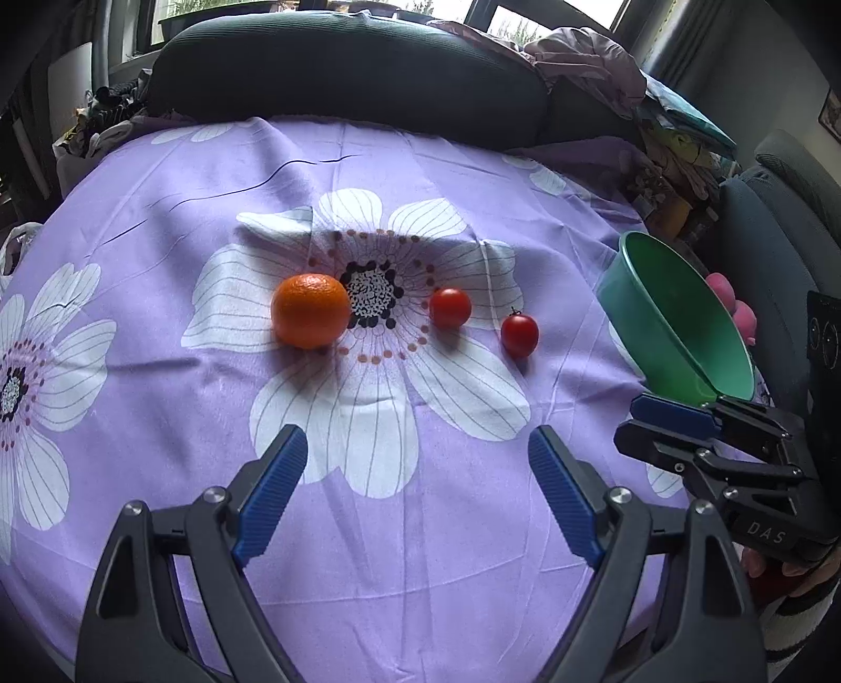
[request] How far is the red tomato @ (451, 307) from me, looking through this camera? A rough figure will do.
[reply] 21 cm, roughly.
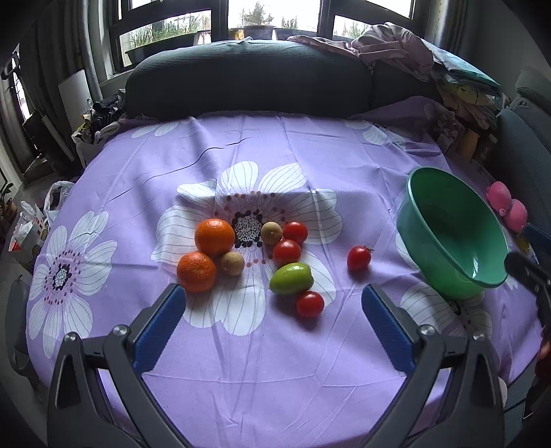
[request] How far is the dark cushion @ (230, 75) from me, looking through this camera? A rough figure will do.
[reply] 45 cm, roughly.
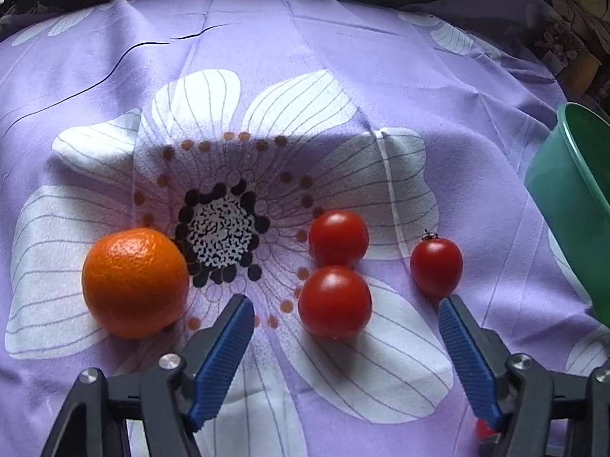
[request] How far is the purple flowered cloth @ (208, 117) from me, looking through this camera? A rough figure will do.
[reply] 14 cm, roughly.
